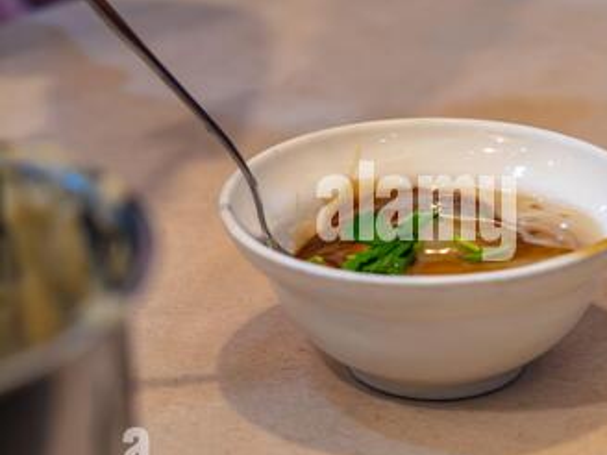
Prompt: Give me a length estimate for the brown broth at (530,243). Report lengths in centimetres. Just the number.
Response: 8

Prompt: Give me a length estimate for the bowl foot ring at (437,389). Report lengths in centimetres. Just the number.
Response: 4

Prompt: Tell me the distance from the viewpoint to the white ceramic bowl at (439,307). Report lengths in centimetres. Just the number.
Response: 45

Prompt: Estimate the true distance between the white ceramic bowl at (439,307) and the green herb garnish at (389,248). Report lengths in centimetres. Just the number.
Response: 4

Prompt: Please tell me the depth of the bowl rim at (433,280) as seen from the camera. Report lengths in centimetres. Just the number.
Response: 45

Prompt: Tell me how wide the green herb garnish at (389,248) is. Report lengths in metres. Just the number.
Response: 0.02

